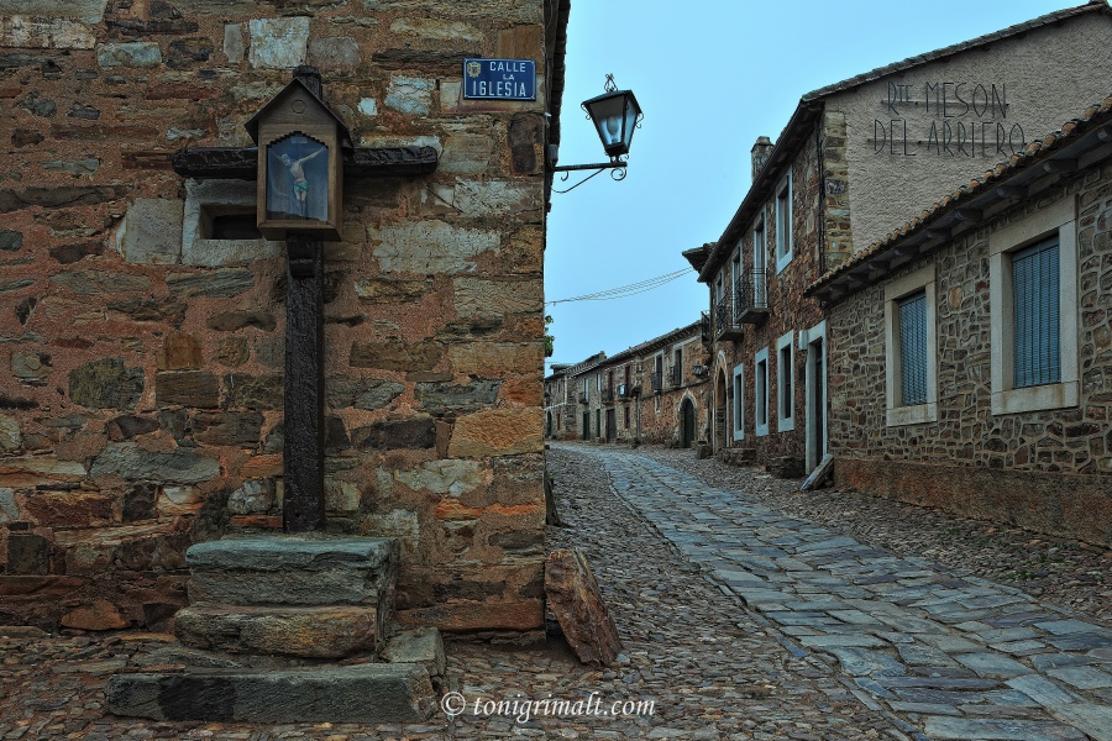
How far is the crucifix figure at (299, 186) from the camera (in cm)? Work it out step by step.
Opposite edges: (323, 146), (304, 217)
Actual span ≈ 30.5 cm
Apparent span = √((323 - 304)² + (217 - 146)²) = 73 px
Focal length ≈ 860 px
Depth = focal length × actual span / apparent span = 860 × 30.5 / 73 = 359.3 cm
